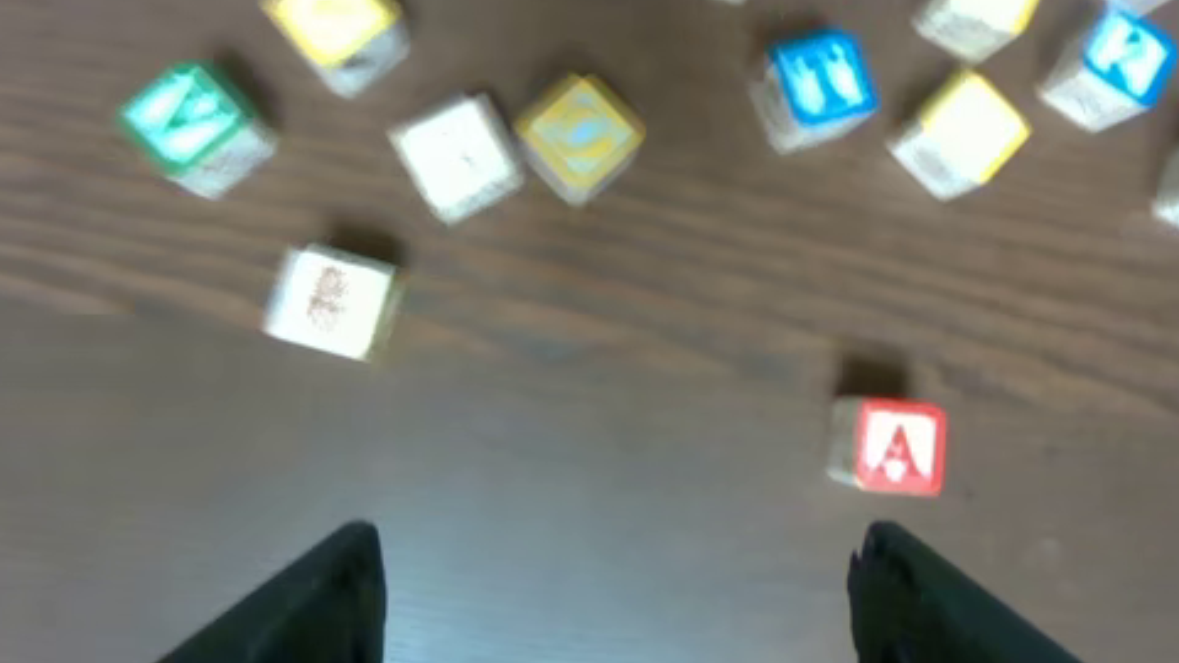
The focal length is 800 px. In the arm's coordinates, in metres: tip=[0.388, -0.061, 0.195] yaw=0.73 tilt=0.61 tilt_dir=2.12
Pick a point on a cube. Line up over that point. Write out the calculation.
Cube: pixel (190, 121)
Where the gripper would land: (540, 454)
Gap right in the image ≈ -0.118 m
Gap up in the image ≈ 0.110 m
Image right, in the arm's axes = (cos(yaw), sin(yaw)) = (cos(0.73), sin(0.73)) = (0.745, 0.667)
Image up, in the arm's axes = (-sin(yaw), cos(yaw)) = (-0.667, 0.745)
Move = gap right × image right + gap up × image up = -0.118 × (0.745, 0.667) + 0.110 × (-0.667, 0.745) = (-0.161, 0.003) m
New position = tip + move = (0.388, -0.061) + (-0.161, 0.003) = (0.227, -0.058) m
Length of the move = √((-0.161)² + 0.003²) = 0.161 m
Lined up already (within 0.02 m)? 0.161 ≥ 0.02, so no
